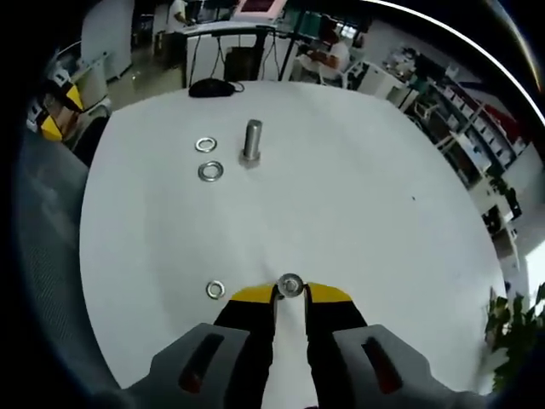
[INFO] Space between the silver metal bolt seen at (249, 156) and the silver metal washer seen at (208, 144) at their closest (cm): 4.4 cm
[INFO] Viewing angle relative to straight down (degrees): 33 deg
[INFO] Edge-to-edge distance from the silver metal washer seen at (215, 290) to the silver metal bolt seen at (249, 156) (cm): 16.0 cm
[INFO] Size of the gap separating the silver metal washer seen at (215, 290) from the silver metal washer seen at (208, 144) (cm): 18.4 cm
